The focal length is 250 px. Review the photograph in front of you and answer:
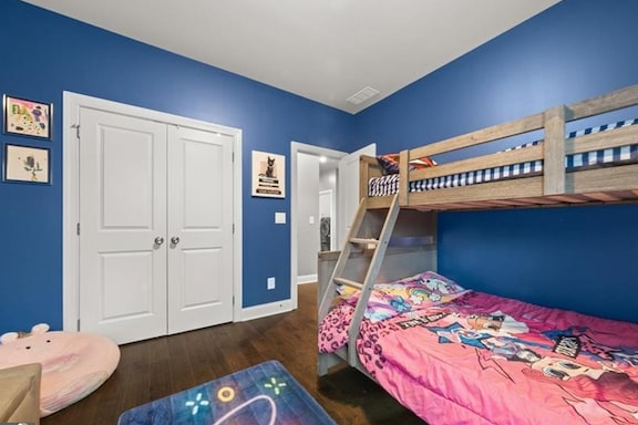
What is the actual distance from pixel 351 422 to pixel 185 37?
10.6ft

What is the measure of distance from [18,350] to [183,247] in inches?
47.7

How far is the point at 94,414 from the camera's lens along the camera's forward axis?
1.45m

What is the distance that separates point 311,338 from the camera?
7.94ft

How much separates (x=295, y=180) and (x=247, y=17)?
171 cm

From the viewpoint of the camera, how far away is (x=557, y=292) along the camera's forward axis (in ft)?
6.18

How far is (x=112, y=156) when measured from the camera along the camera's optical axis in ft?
7.37

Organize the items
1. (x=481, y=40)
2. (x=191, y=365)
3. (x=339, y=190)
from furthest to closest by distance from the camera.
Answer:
(x=339, y=190) → (x=481, y=40) → (x=191, y=365)

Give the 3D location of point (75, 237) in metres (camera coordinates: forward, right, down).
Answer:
(2.09, -2.03, 0.21)

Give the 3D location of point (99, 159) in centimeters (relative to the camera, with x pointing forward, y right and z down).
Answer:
(219, -192, -46)

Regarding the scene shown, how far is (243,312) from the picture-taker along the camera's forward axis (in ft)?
9.33

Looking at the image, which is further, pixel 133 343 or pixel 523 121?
pixel 133 343

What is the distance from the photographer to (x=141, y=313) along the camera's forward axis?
234 cm

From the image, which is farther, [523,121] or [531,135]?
[531,135]

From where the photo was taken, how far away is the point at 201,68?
2.66 m

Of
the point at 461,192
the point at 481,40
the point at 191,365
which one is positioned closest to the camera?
the point at 461,192

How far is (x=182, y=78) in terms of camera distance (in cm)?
257

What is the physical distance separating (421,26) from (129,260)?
3318 millimetres

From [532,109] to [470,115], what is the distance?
49 centimetres

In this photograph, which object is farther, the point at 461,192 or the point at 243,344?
the point at 243,344

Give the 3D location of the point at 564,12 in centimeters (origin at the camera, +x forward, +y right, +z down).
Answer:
(186, 184, -150)

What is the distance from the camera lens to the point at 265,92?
9.99 feet

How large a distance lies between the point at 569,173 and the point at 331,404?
1766mm
